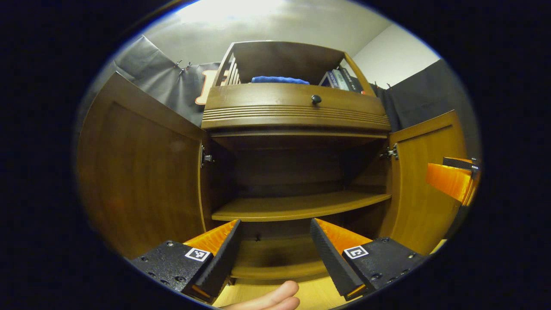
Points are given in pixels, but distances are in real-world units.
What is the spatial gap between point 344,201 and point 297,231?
15.45 inches

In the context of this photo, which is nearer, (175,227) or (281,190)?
(175,227)

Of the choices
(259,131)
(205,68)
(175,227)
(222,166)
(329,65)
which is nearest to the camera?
(175,227)

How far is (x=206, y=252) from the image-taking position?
0.07 m

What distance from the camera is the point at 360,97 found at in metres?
0.33

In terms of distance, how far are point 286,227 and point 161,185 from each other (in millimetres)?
636

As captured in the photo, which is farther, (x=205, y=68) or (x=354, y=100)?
(x=205, y=68)

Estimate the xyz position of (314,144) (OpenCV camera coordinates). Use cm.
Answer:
(13.2, -4.6, 44.5)

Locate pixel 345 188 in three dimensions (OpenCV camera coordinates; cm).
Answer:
(35.5, 18.1, 61.7)

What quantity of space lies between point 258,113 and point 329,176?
0.52 m

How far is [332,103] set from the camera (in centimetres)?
31.2

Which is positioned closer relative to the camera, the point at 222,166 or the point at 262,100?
the point at 262,100

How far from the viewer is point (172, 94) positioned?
1.853ft

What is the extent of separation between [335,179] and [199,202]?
0.61 metres

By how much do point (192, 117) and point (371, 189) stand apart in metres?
0.93

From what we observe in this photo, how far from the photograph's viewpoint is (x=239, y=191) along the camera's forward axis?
0.61 meters

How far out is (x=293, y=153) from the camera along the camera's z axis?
0.64 meters

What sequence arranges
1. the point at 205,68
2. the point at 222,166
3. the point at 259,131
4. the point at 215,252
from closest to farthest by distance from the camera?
the point at 215,252 → the point at 259,131 → the point at 222,166 → the point at 205,68

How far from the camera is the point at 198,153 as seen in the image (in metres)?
0.26

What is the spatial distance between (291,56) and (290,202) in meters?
0.76

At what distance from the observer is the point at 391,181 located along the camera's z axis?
1.022 feet

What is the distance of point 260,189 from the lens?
2.015 ft

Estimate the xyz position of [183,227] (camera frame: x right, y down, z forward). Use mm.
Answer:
(-161, 142, 171)
